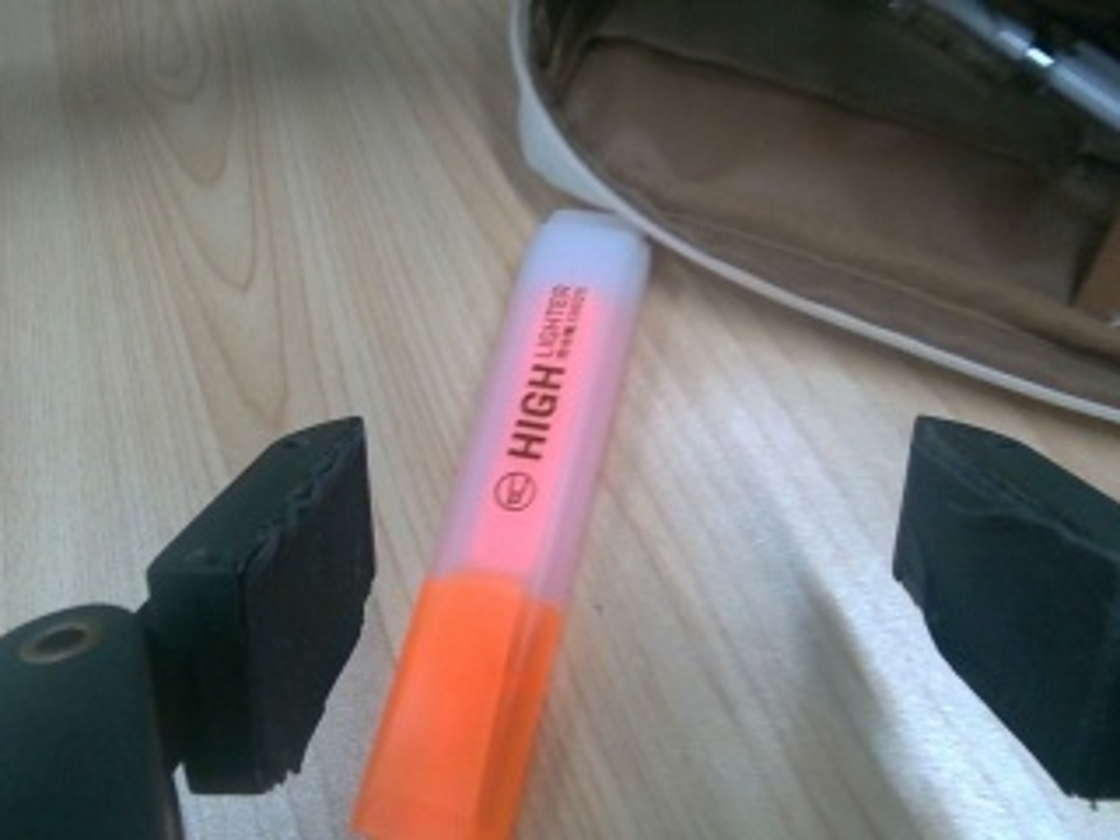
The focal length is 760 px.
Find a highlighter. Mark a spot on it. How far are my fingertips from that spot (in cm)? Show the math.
Where the fingertips would meet: at (629, 463), depth ≈ 11.2 cm
Highlighter: at (453, 743), depth ≈ 11.4 cm
Forward = object depth − fingertip depth = 11.4 − 11.2 = 0.2 cm
Right of the fingertips ≈ -2.6 cm
Down from the fingertips ≈ 4.2 cm
Total distance = √(forward² + right² + down²) = √(0.2² + (-2.6)² + 4.2²) = 4.9 cm
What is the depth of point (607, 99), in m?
0.171
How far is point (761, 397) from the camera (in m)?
0.148
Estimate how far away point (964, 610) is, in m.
0.082
